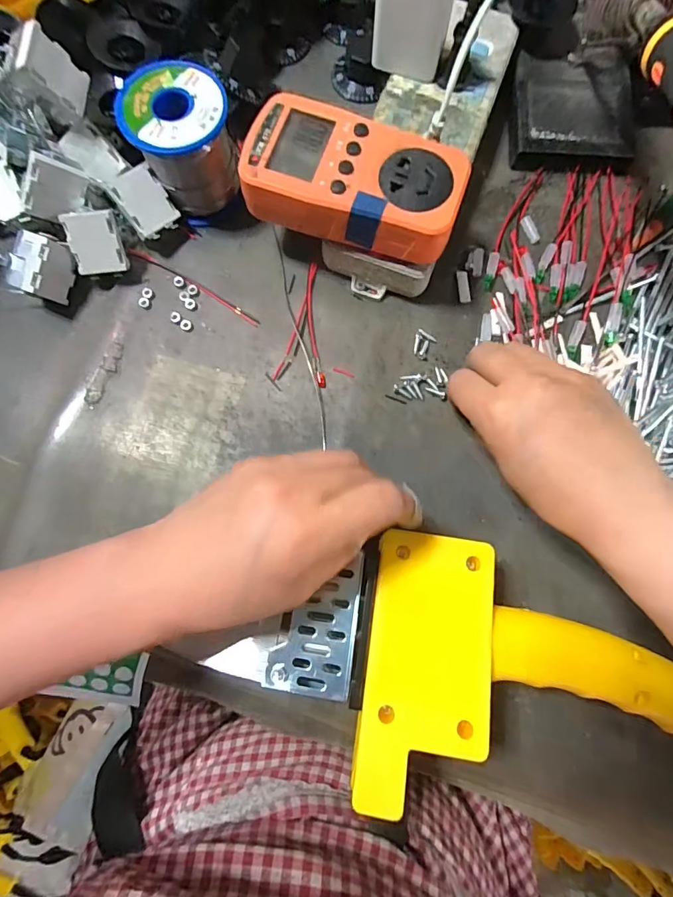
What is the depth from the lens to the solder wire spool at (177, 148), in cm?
28.5
